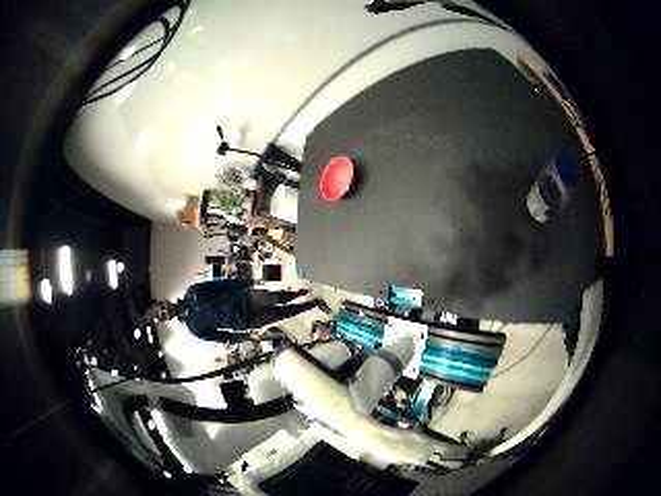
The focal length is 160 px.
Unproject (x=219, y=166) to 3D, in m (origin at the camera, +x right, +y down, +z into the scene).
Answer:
(-1.060, -0.758, 1.240)

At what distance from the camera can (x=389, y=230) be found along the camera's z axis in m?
0.440

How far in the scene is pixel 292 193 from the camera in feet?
4.202

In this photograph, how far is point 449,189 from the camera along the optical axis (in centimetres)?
31.5

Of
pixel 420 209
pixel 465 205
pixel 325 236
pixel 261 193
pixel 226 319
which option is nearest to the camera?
pixel 465 205

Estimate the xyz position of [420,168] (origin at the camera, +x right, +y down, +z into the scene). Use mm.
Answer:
(248, -210, 374)

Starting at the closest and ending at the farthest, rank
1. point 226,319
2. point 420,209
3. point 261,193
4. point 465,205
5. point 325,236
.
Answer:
point 465,205 < point 420,209 < point 325,236 < point 226,319 < point 261,193

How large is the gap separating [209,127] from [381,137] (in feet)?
3.581

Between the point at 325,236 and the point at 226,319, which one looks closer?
the point at 325,236

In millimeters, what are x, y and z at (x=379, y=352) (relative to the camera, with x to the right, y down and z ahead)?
(128, 281, 357)

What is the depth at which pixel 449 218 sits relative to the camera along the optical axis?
31.5 cm

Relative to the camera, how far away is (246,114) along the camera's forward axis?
2.323 ft

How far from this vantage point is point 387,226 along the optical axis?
446 millimetres

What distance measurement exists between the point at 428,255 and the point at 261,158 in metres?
1.242

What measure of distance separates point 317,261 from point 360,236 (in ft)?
0.817

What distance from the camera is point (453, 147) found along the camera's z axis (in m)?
0.299

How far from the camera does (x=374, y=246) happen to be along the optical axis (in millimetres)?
472

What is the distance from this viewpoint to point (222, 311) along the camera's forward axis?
1058mm

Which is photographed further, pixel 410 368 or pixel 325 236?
pixel 325 236

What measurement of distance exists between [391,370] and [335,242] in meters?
0.451

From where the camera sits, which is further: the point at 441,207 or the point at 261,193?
the point at 261,193

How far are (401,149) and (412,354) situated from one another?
0.617 meters

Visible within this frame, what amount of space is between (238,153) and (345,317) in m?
1.432
